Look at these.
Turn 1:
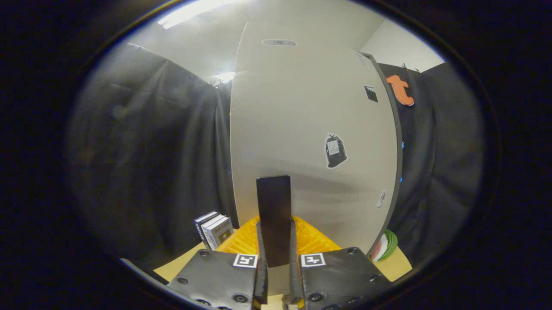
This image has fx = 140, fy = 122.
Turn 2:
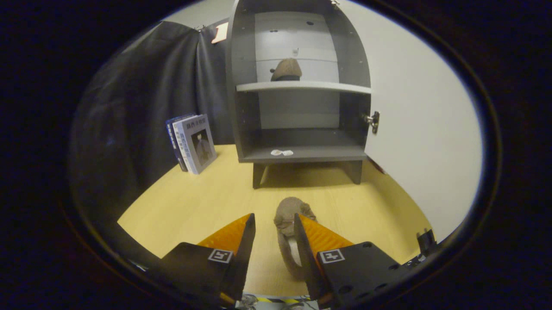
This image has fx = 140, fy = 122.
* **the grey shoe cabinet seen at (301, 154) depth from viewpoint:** 361 mm
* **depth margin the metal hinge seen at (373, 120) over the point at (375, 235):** 51 mm
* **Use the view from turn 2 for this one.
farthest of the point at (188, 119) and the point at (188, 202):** The point at (188, 119)
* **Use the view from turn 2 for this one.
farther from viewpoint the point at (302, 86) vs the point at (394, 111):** The point at (302, 86)
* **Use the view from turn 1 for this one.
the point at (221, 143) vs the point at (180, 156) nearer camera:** The point at (180, 156)
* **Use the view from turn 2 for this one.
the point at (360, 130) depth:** 408 mm
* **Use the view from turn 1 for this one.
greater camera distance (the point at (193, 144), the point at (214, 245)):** The point at (193, 144)
